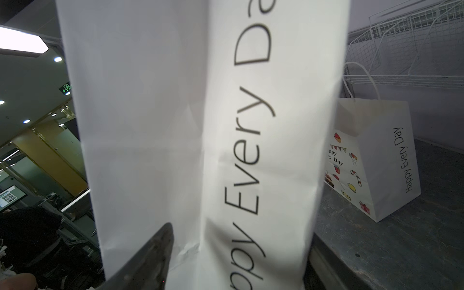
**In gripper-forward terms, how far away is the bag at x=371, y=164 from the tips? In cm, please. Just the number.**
25.9

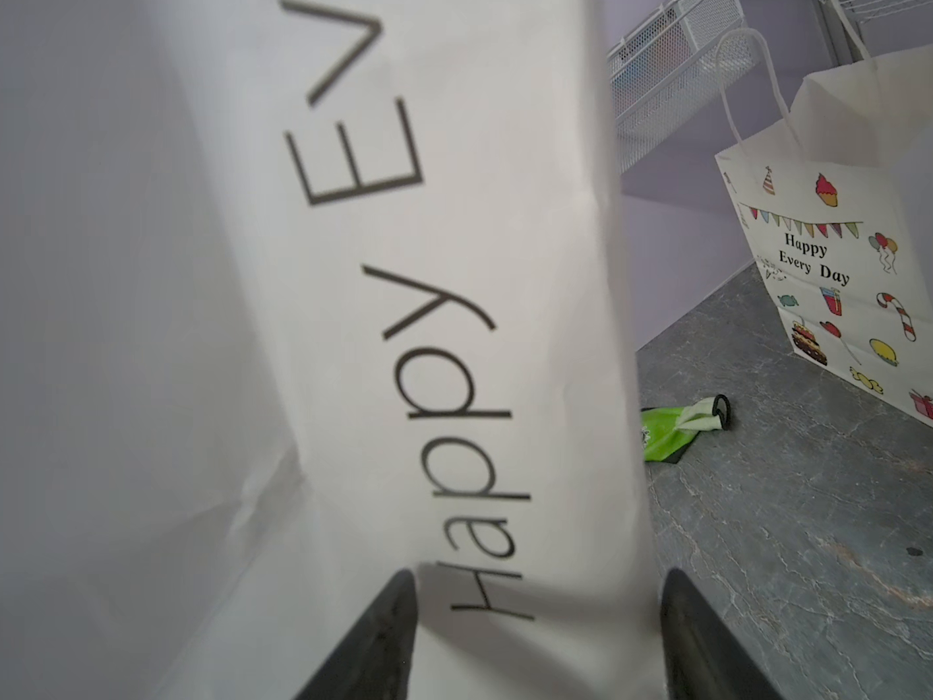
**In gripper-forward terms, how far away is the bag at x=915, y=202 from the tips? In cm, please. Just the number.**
24.1

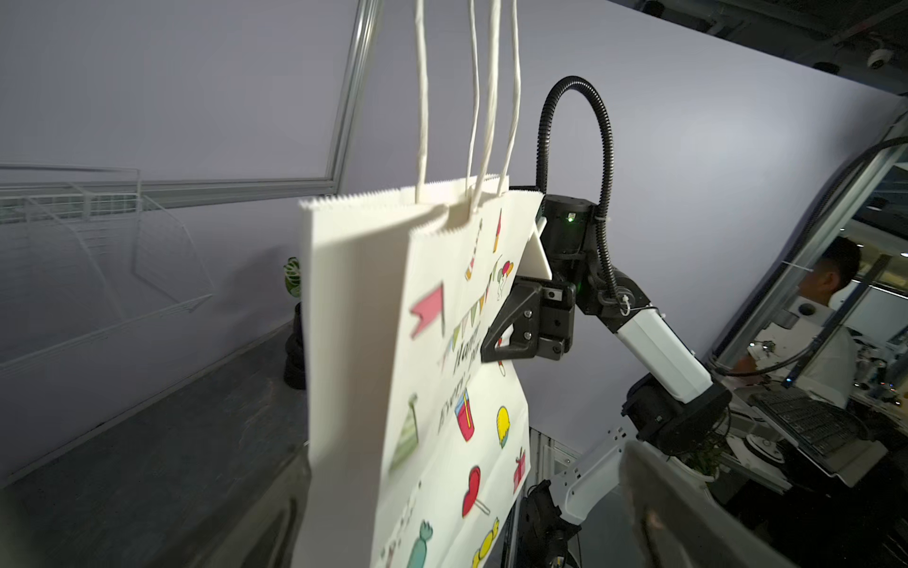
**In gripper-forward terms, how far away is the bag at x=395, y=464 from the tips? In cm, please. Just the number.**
0.9

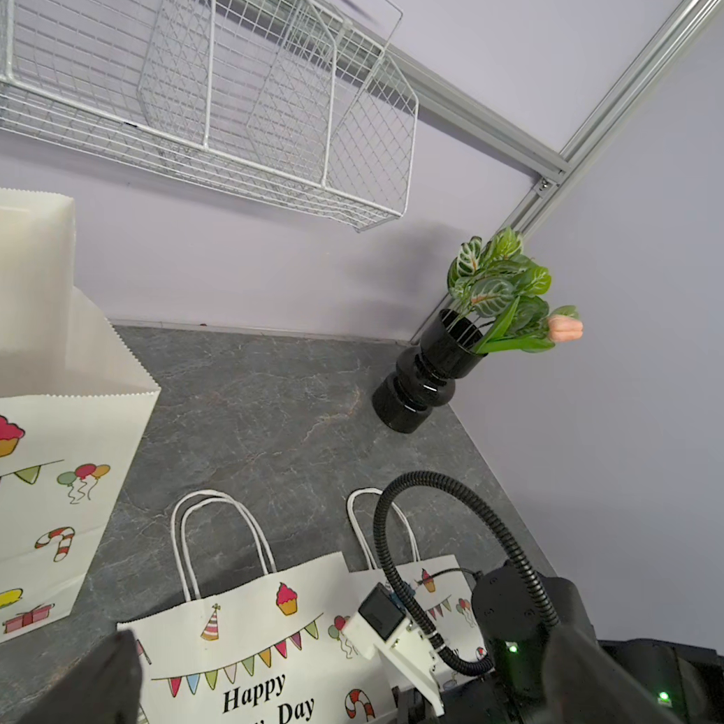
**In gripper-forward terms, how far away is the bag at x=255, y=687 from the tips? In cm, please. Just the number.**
19.1

